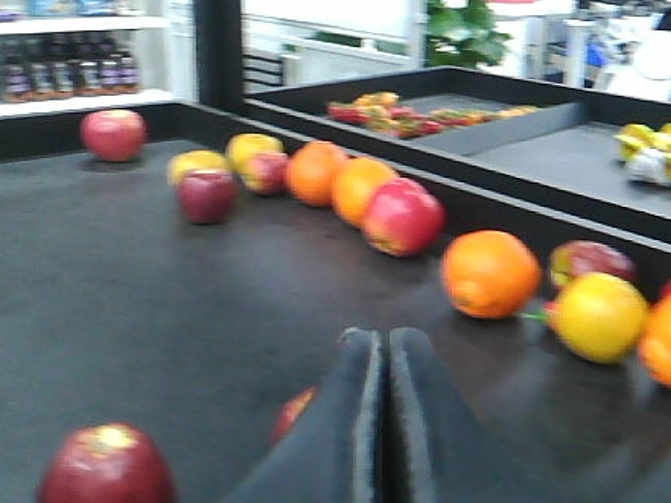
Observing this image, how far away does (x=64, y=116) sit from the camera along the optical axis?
4.208 ft

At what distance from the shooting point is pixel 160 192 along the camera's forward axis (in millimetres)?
1135

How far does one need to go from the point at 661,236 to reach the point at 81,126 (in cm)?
95.8

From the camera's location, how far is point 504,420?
0.613 meters

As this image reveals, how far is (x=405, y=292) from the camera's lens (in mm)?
833

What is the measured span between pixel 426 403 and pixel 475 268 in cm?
65.9

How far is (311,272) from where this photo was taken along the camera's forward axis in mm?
874

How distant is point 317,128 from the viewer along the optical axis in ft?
4.317

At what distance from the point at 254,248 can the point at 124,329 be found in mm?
234

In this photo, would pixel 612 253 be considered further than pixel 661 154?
No

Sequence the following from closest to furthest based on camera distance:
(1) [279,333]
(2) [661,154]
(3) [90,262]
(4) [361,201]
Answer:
(1) [279,333], (3) [90,262], (4) [361,201], (2) [661,154]

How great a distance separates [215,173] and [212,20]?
49.1 cm

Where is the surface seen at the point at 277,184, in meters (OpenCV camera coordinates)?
(-0.087, -0.100, 1.121)

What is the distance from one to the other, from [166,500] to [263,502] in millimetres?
413

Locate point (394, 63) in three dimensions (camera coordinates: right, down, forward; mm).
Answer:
(154, -500, 1962)

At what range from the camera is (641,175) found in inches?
48.26

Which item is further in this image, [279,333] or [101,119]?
[101,119]

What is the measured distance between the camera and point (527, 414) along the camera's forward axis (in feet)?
2.035

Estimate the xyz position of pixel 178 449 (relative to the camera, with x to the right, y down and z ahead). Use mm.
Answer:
(-114, 144, 574)

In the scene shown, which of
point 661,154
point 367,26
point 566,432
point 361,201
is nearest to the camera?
point 566,432

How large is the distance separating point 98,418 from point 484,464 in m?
0.572

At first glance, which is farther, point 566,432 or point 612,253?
point 612,253

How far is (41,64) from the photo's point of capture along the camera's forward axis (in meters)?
2.858
